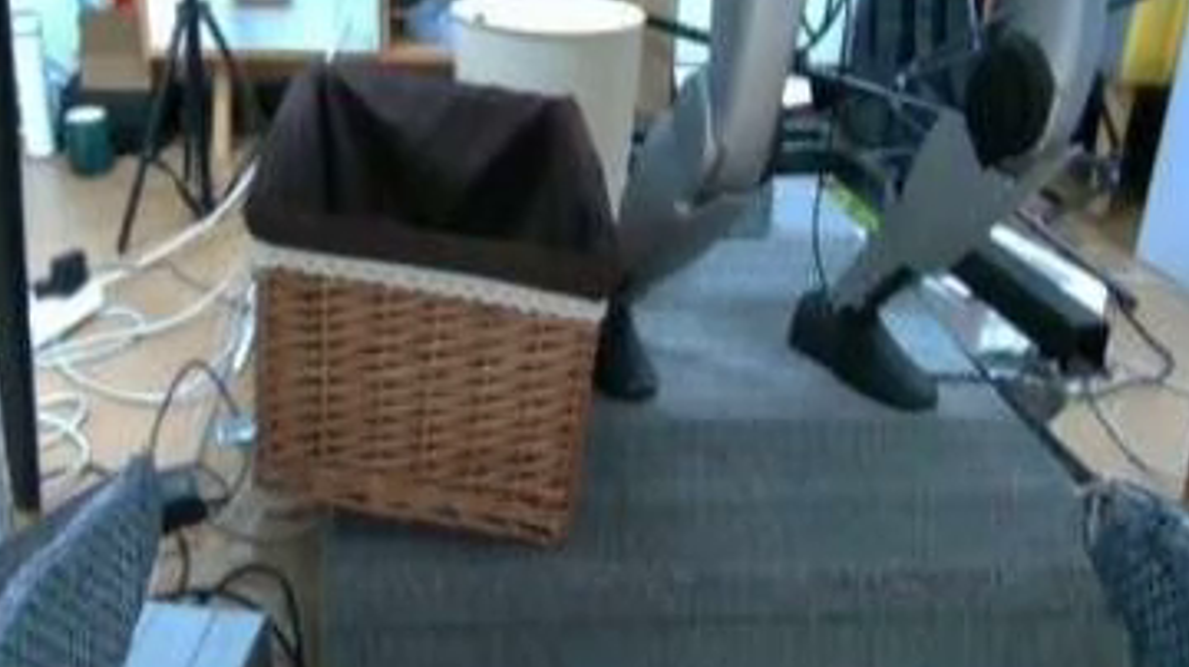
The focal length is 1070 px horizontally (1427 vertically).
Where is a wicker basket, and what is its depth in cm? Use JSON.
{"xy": [424, 391], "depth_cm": 94.3}
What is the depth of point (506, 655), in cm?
97.3
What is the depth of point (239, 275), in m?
1.81
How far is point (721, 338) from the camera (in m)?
1.36
